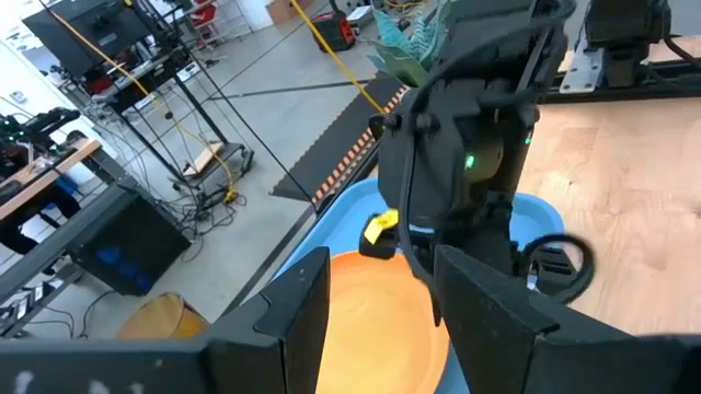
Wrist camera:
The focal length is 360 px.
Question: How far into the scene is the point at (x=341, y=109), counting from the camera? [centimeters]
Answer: 301 centimetres

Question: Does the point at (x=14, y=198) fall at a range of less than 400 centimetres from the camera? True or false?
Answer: True

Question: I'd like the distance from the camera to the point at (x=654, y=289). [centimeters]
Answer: 35 centimetres

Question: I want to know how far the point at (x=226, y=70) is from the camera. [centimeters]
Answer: 544 centimetres

